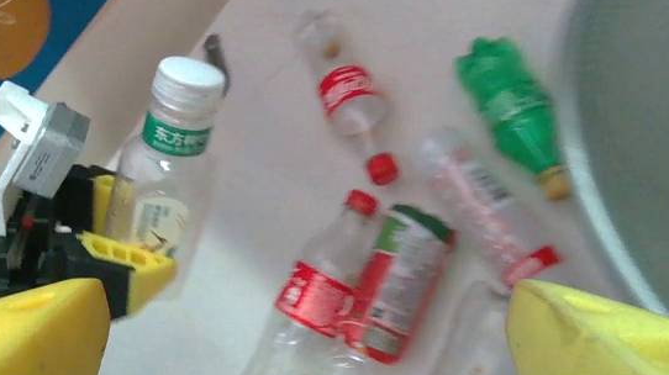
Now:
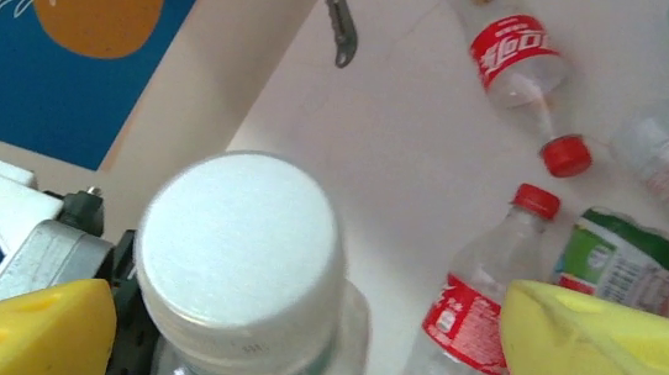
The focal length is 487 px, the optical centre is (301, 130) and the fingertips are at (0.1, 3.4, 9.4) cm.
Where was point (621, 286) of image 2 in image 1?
[412, 253]
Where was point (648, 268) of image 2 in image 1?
[428, 239]
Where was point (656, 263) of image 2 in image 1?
[433, 235]
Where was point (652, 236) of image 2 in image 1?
[431, 217]
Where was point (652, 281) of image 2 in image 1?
[431, 248]
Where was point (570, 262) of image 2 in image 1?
[381, 240]
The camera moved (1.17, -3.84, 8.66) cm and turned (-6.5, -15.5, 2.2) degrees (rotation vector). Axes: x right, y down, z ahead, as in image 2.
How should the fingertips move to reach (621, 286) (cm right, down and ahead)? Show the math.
Match in image 1: (412, 253)
Lens distortion: small
Without the rotation = (412, 253) rotated by (6.5, 15.5, -2.2) degrees = (563, 198)
Shift in y = 198 - 286 = -88 px
Pixels from centre = 198 - 130 = 68 px
Depth = (focal length × move down - pixels from centre × move ahead) / shift = (487 × (-3.84) - 68 × 8.66) / (-88) = (-1870.08 - 588.88) / (-88) = -2458.96 / (-88) = 27.9 cm
Right of the camera ≈ 18.6 cm
Down from the camera ≈ 9.1 cm
Offset = (right, down, depth) - fingertips = (18.6, 9.1, 27.9) - (0.1, 3.4, 9.4) = (18.5, 5.7, 18.5) cm
Between the fingers? no
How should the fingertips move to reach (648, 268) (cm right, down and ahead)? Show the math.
Match in image 1: (428, 239)
Lens distortion: small
Without the rotation = (428, 239) rotated by (6.5, 15.5, -2.2) degrees = (583, 183)
Shift in y = 183 - 268 = -85 px
Pixels from centre = 183 - 130 = 53 px
Depth = (focal length × move down - pixels from centre × move ahead) / shift = (487 × (-3.84) - 53 × 8.66) / (-85) = (-1870.08 - 458.98) / (-85) = -2329.06 / (-85) = 27.4 cm
Right of the camera ≈ 19.8 cm
Down from the camera ≈ 7.9 cm
Offset = (right, down, depth) - fingertips = (19.8, 7.9, 27.4) - (0.1, 3.4, 9.4) = (19.7, 4.5, 18.0) cm
Between the fingers? no
